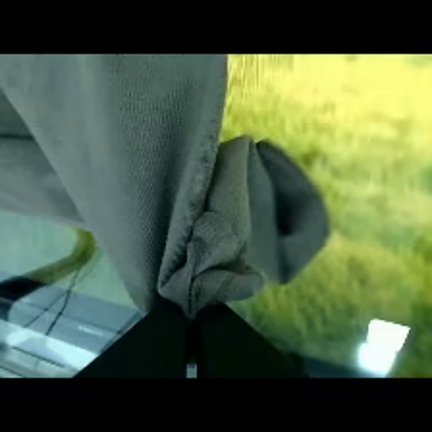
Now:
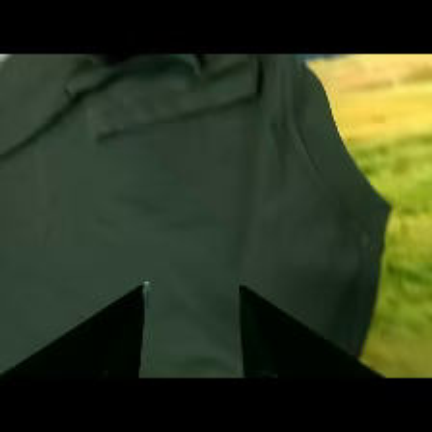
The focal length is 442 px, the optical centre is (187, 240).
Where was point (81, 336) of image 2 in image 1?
on the gripper
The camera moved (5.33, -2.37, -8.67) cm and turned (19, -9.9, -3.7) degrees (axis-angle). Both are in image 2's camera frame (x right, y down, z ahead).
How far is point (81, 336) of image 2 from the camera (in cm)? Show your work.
Same point in image 1: it moves with the camera, so can't triangulate
Depth ≈ 11.9 cm
